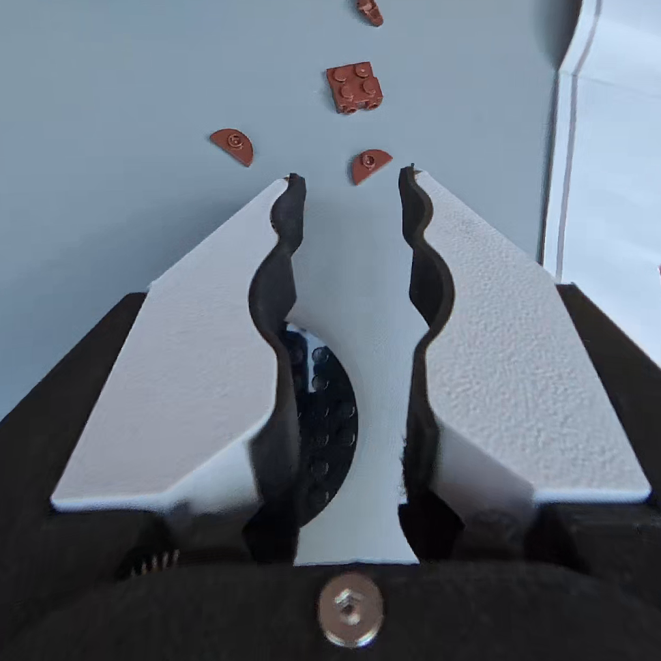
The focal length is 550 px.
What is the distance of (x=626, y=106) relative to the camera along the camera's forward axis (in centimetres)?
19.1

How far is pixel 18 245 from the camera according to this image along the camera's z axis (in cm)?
17.2

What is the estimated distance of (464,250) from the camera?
101 mm

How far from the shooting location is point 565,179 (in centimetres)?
18.8

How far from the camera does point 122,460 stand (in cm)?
7.3

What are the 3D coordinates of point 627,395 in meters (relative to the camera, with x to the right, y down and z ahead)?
(0.041, 0.008, 0.076)

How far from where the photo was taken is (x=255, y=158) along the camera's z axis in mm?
180

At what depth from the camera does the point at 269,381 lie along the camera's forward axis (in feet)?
0.265

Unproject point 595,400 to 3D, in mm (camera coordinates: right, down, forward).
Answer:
(36, 8, 76)

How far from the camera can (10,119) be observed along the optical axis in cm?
17.2

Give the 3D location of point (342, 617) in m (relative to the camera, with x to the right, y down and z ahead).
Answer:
(0.001, 0.026, 0.059)

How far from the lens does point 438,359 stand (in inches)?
3.26
